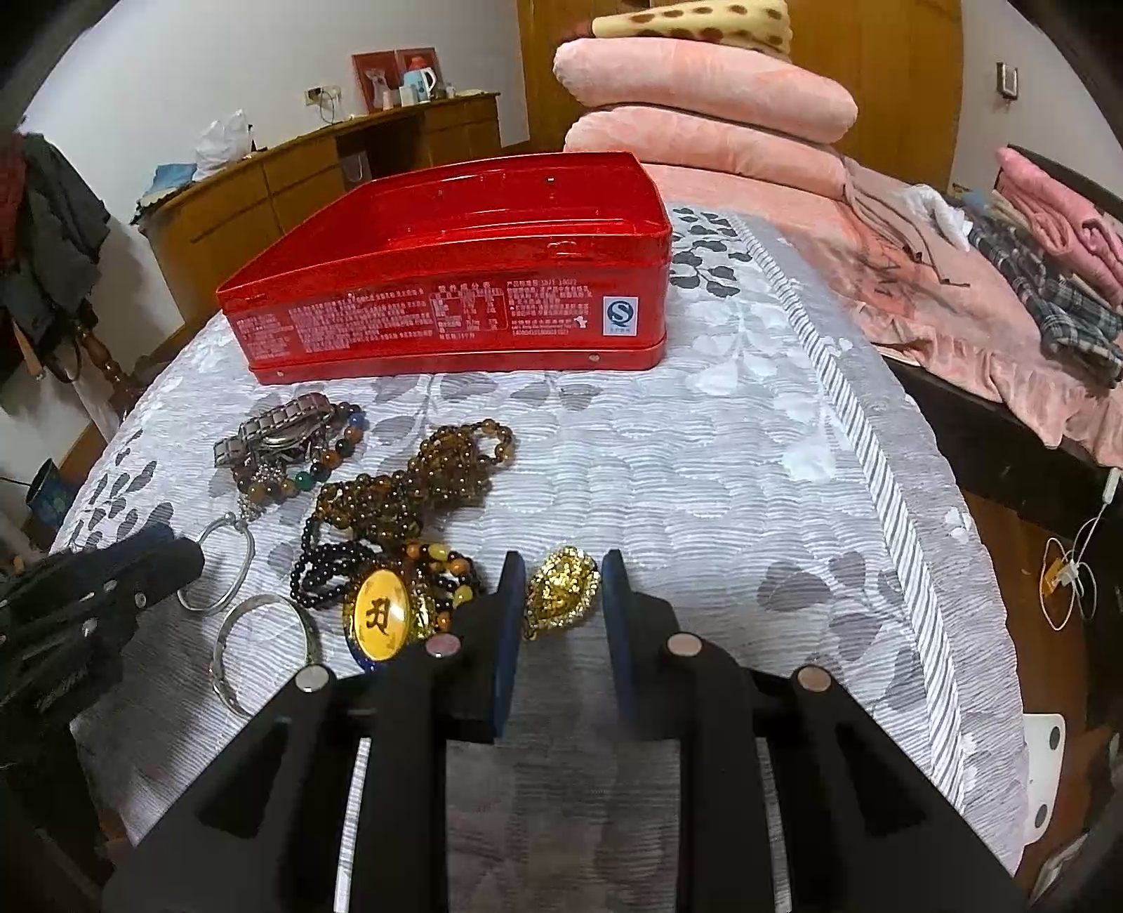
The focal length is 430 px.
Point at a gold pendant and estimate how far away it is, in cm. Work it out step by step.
Position in the image: (563, 588)
Edge pixels: (548, 630), (576, 548)
Apparent size = √((576 − 548)² + (630 − 548)²) = 87 px
Real size ≈ 2.5 cm
Distance = focal length × real size / apparent size = 430 × 2.5 / 87 = 12.4 cm
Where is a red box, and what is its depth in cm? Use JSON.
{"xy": [520, 261], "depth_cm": 15.9}
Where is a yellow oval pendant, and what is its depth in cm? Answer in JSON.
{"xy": [380, 622], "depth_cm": 11.4}
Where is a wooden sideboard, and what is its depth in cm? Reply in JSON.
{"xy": [236, 213], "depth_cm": 100.6}
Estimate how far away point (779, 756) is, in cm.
5.5
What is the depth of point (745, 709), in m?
0.055
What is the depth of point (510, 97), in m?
2.706
